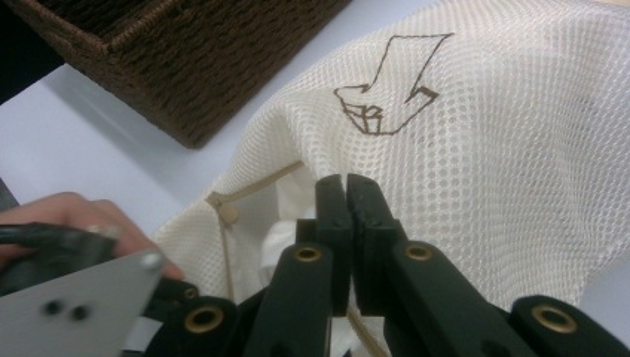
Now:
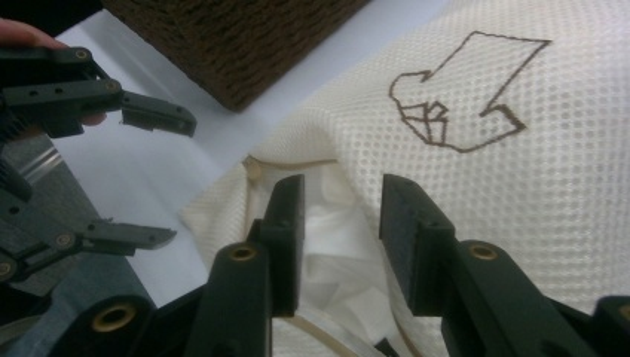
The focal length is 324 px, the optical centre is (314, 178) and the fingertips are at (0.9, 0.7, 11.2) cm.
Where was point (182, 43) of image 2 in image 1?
[133, 91]
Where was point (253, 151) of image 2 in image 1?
[216, 185]
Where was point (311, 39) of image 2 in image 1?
[261, 74]
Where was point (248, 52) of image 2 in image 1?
[199, 93]
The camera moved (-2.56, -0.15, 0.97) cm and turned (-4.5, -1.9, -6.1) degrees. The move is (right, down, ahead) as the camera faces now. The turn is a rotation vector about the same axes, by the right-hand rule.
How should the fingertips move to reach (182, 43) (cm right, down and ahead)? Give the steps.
Match in image 1: (133, 91)
Lens distortion: small
Without the rotation = (133, 91) rotated by (4.5, 1.9, 6.1) degrees = (154, 46)
Disparity in x = 154 - 182 = -28 px
Pixels from centre = 154 - 314 = -160 px
Depth = (focal length * move right - pixels from centre * move ahead) / disparity = (324 * (-2.56) - (-160) * 0.97) / (-28) = (-829.44 - (-155.2)) / (-28) = -674.24 / (-28) = 24.1 cm
Right of the camera = (x - centre x) * depth / focal length = (182 - 314) * 24.1 / 324 = -9.8 cm
Down from the camera = (y - centre y) * depth / focal length = (43 - 178) * 24.1 / 324 = -10.0 cm
From the fingertips = (right, down, depth) - fingertips = (-9.8, -10.0, 24.1) - (0.9, 0.7, 11.2) = (-10.7, -10.7, 12.9) cm
Between the fingers? no
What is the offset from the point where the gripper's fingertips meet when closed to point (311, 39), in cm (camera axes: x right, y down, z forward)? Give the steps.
Match in image 1: (261, 74)
Lens distortion: small
Without the rotation = (261, 74) rotated by (4.5, 1.9, 6.1) degrees = (284, 41)
Disparity in x = 284 - 311 = -27 px
Pixels from centre = 284 - 314 = -30 px
Depth = (focal length * move right - pixels from centre * move ahead) / disparity = (324 * (-2.56) - (-30) * 0.97) / (-27) = (-829.44 - (-29.1)) / (-27) = -800.34 / (-27) = 29.6 cm
Right of the camera = (x - centre x) * depth / focal length = (311 - 314) * 29.6 / 324 = -0.3 cm
Down from the camera = (y - centre y) * depth / focal length = (39 - 178) * 29.6 / 324 = -12.7 cm
From the fingertips = (right, down, depth) - fingertips = (-0.3, -12.7, 29.6) - (0.9, 0.7, 11.2) = (-1.2, -13.4, 18.4) cm
Between the fingers? no
